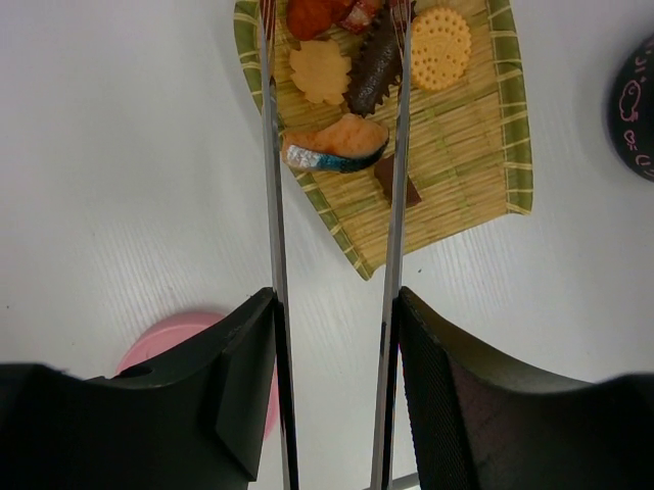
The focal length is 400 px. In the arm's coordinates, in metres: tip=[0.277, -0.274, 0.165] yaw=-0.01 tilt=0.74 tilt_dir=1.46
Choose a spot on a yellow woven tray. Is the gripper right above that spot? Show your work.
Yellow woven tray: pixel (471, 147)
Where the gripper would land: (318, 244)
Error right in the image ~ 0.103 m
Error up in the image ~ 0.069 m
Image right, in the arm's axes = (cos(yaw), sin(yaw)) = (cos(-0.01), sin(-0.01)) = (1.000, -0.010)
Image up, in the arm's axes = (-sin(yaw), cos(yaw)) = (0.010, 1.000)
Move = error right * image right + error up * image up = 0.103 * (1.000, -0.010) + 0.069 * (0.010, 1.000) = (0.104, 0.068) m
New position = tip + move = (0.277, -0.274) + (0.104, 0.068) = (0.381, -0.206) m
Length of the move = sqrt(0.104**2 + 0.068**2) = 0.124 m
Lined up (within 0.02 m)? 0.124 >= 0.02, so no
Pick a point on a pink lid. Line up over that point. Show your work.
Pink lid: pixel (176, 329)
Where the gripper would land: (318, 244)
Error right in the image ~ -0.102 m
Error up in the image ~ -0.057 m
Image right, in the arm's axes = (cos(yaw), sin(yaw)) = (cos(-0.01), sin(-0.01)) = (1.000, -0.010)
Image up, in the arm's axes = (-sin(yaw), cos(yaw)) = (0.010, 1.000)
Move = error right * image right + error up * image up = -0.102 * (1.000, -0.010) + (-0.057) * (0.010, 1.000) = (-0.103, -0.056) m
New position = tip + move = (0.277, -0.274) + (-0.103, -0.056) = (0.174, -0.330) m
Length of the move = sqrt((-0.103)**2 + (-0.056)**2) = 0.117 m
Lined up to begin with (within 0.02 m)? 0.117 >= 0.02, so no
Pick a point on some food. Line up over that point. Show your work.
Food: pixel (441, 41)
Where the gripper would land: (318, 244)
Error right in the image ~ 0.076 m
Error up in the image ~ 0.132 m
Image right, in the arm's axes = (cos(yaw), sin(yaw)) = (cos(-0.01), sin(-0.01)) = (1.000, -0.010)
Image up, in the arm's axes = (-sin(yaw), cos(yaw)) = (0.010, 1.000)
Move = error right * image right + error up * image up = 0.076 * (1.000, -0.010) + 0.132 * (0.010, 1.000) = (0.077, 0.131) m
New position = tip + move = (0.277, -0.274) + (0.077, 0.131) = (0.354, -0.143) m
Length of the move = sqrt(0.077**2 + 0.131**2) = 0.152 m
Lined up to begin with (within 0.02 m)? 0.152 >= 0.02, so no
